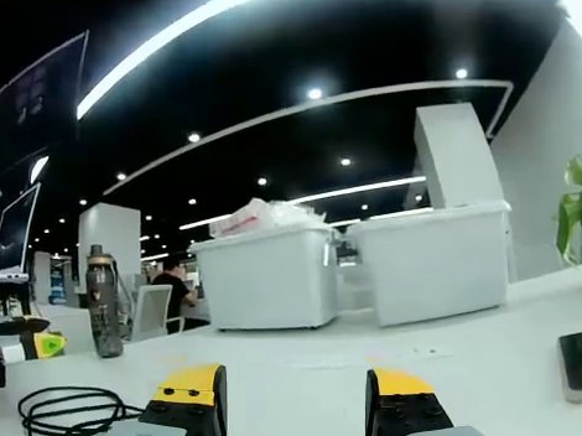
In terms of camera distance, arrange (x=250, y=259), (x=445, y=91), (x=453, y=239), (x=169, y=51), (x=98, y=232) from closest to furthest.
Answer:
(x=453, y=239) → (x=250, y=259) → (x=169, y=51) → (x=445, y=91) → (x=98, y=232)

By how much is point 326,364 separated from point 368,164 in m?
4.596

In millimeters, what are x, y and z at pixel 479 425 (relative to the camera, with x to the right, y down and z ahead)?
(146, 155, 112)

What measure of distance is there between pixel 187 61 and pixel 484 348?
9.797ft

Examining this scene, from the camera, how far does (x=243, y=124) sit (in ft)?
9.838

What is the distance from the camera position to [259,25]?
75.74 inches

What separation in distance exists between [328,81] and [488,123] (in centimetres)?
259.2

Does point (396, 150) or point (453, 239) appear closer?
point (453, 239)

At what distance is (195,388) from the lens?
0.078 meters

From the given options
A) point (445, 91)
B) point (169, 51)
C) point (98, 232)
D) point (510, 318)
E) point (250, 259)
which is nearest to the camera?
point (510, 318)

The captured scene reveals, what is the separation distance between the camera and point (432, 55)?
2.081 m

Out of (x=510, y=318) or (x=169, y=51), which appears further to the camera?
(x=169, y=51)

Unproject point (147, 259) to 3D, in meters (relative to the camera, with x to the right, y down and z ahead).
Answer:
(-3.598, 0.961, 5.811)

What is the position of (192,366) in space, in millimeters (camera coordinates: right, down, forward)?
(-182, 262, 394)

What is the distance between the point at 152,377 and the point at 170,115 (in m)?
3.330

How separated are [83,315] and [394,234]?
221.6cm

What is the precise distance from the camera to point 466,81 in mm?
2159

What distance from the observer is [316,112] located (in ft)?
10.742

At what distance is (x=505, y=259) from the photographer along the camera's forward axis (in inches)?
17.74

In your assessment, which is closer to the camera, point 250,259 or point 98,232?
point 250,259

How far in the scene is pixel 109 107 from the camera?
8.114ft

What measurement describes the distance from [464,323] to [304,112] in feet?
10.754

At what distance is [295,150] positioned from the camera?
161.83 inches
